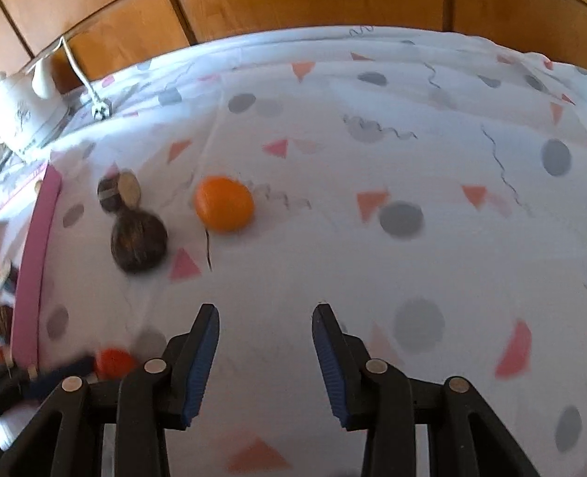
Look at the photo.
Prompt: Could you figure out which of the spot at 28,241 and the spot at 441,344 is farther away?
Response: The spot at 28,241.

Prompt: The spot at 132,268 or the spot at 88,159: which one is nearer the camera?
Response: The spot at 132,268, it seems.

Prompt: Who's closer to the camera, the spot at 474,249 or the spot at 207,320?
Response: The closer one is the spot at 207,320.

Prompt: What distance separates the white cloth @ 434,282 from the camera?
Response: The camera is 6.2 inches from the white cloth @ 434,282.

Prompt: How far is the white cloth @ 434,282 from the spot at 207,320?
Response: About 5.1 inches, straight-line.

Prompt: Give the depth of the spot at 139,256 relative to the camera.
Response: Roughly 7.0 inches from the viewpoint.

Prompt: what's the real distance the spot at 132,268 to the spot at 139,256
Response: About 0.5 inches, straight-line.

